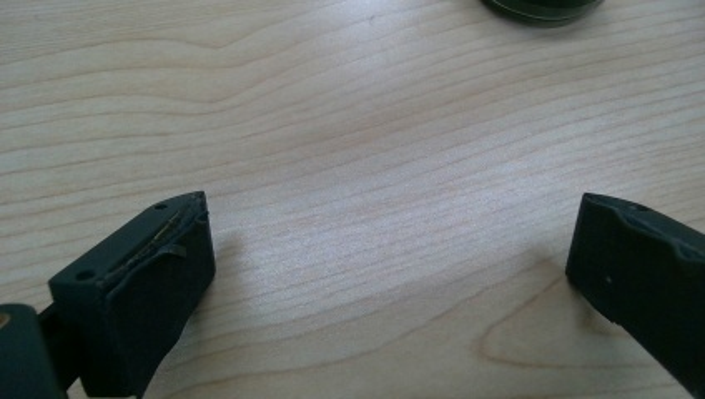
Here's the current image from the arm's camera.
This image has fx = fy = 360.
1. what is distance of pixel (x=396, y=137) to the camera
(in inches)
4.4in or so.
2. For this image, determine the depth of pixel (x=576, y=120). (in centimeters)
About 11.5cm.
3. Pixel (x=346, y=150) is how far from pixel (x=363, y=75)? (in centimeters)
Close to 3.0cm.
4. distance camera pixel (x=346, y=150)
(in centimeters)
About 11.0cm from the camera.
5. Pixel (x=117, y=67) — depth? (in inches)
It's 4.9in away.
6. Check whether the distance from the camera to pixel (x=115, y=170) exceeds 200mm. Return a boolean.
False
